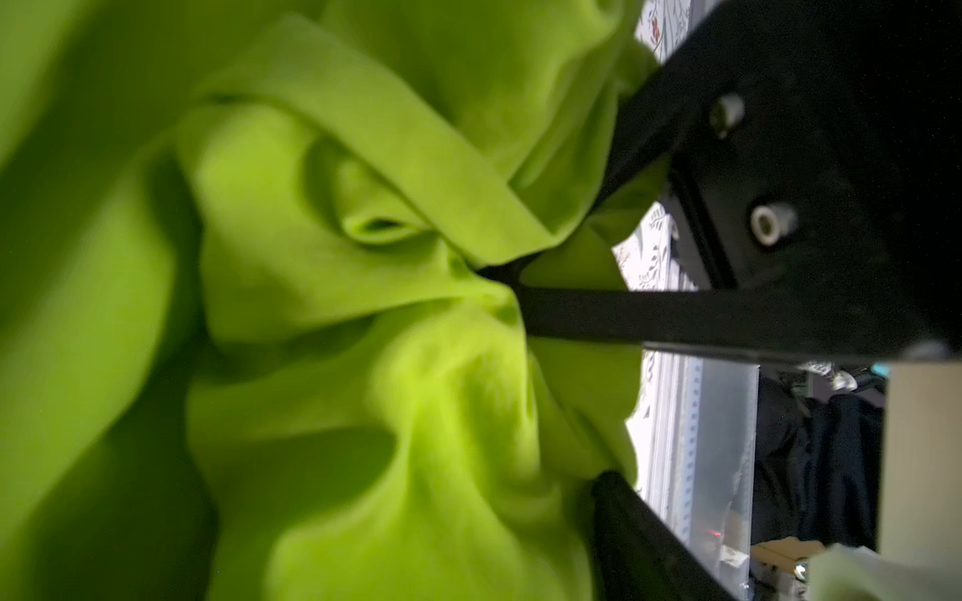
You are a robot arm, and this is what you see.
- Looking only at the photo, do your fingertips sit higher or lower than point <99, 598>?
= Higher.
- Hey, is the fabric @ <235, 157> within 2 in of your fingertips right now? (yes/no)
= No.
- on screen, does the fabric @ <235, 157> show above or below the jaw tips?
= Above.
